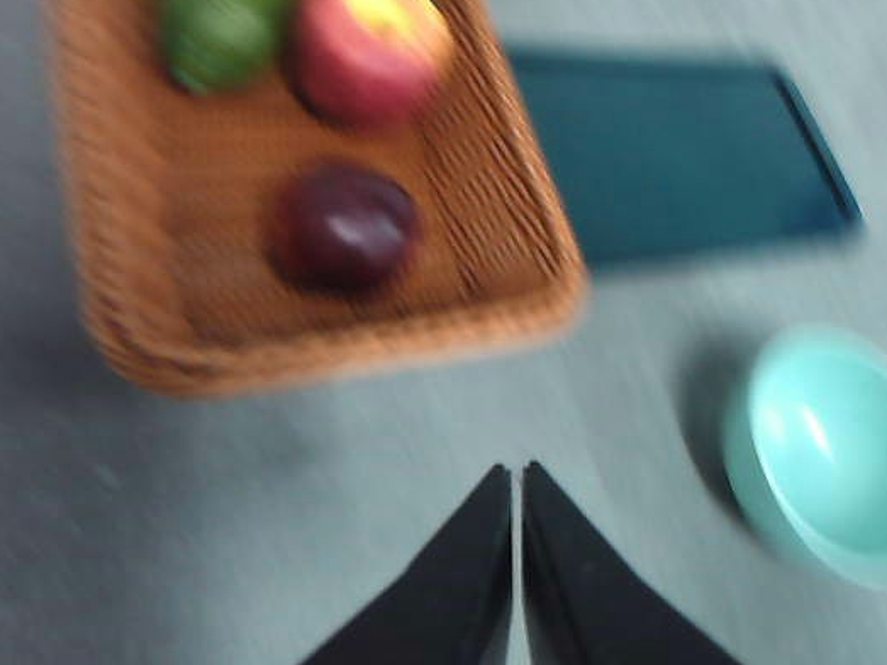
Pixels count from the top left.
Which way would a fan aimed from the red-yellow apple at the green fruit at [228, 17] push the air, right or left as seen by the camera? left
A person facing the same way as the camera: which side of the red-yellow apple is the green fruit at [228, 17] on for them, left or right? left
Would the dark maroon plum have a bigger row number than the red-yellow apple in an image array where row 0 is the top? yes
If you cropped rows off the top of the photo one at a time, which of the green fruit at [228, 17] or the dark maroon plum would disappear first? the green fruit
